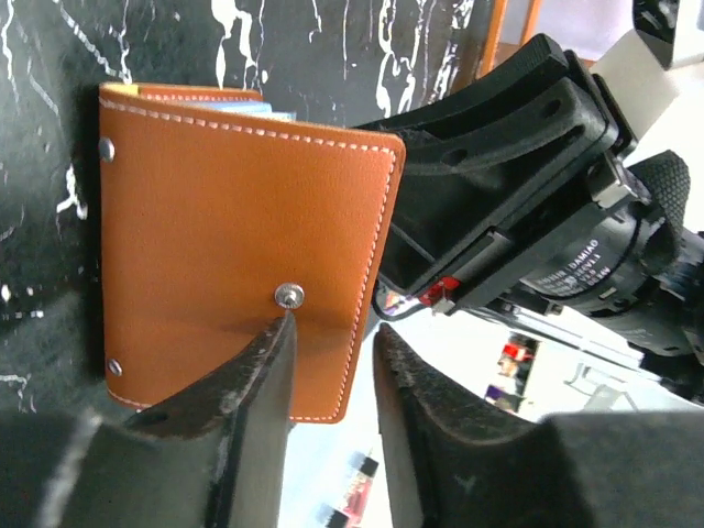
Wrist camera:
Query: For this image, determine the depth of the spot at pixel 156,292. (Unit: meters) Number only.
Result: 0.142
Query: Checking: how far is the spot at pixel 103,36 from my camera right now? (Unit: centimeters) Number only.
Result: 12.3
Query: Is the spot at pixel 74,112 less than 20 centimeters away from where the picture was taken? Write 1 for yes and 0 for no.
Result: 1
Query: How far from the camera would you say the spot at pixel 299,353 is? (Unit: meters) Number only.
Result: 0.159
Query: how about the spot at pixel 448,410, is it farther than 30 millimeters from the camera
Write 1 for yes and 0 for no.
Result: 1
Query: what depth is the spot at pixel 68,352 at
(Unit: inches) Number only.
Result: 5.9
